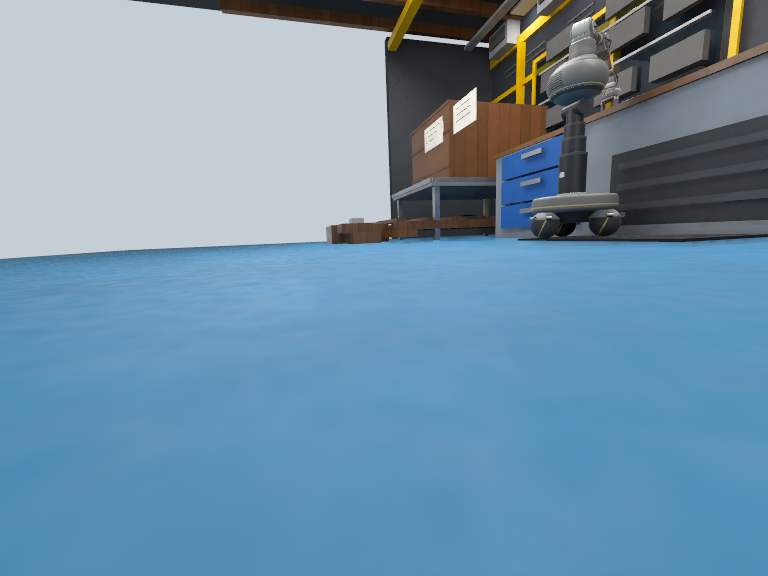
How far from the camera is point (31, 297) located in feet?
1.875

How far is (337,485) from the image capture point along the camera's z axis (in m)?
0.111

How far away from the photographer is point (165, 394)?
18.3 centimetres

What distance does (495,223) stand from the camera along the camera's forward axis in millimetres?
3880

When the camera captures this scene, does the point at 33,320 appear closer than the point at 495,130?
Yes

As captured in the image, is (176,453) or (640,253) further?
(640,253)

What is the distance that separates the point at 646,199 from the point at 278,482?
2622 millimetres

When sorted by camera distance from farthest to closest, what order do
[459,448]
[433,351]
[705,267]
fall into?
[705,267]
[433,351]
[459,448]

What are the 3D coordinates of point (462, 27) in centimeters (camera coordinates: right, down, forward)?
(143.9, -477.5, 611.2)

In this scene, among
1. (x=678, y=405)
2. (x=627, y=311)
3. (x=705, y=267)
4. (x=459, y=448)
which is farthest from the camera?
(x=705, y=267)

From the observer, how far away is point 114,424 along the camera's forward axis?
0.154m

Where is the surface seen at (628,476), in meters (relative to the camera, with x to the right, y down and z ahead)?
(0.080, 0.062, 0.109)

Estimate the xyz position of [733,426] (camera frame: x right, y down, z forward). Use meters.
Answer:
(0.140, 0.056, 0.134)

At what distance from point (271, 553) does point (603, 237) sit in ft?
7.333

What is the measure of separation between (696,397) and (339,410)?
16.8cm

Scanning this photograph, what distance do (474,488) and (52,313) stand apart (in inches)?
21.69

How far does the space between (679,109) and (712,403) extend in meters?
2.487

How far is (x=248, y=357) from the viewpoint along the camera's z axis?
23.5 centimetres

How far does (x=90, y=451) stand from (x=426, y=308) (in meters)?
0.288

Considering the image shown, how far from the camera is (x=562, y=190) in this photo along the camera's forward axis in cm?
214.6

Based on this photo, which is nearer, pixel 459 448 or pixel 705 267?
pixel 459 448

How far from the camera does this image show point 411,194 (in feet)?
14.146

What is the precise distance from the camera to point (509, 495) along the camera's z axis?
0.104 metres
